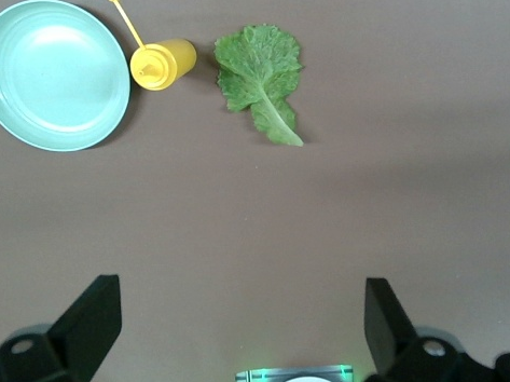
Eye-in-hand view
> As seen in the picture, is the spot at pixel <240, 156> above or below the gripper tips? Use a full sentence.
The spot at pixel <240, 156> appears above the gripper tips in the picture.
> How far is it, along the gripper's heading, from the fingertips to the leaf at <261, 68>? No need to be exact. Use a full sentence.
The forward offset of the leaf at <261, 68> from the gripper's fingertips along the approach axis is 40 centimetres.
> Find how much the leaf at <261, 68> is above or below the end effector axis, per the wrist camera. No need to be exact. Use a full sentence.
The up/down move of the end effector in its own frame that lines it up with the leaf at <261, 68> is 10 centimetres up.
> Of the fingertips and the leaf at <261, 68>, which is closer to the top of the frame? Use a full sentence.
The leaf at <261, 68> is closer to the top edge than the fingertips.
